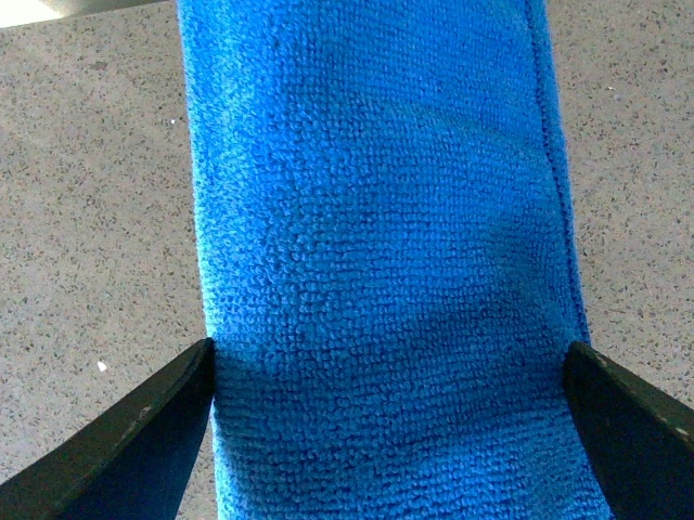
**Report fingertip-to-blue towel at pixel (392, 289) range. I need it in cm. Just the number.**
1.9

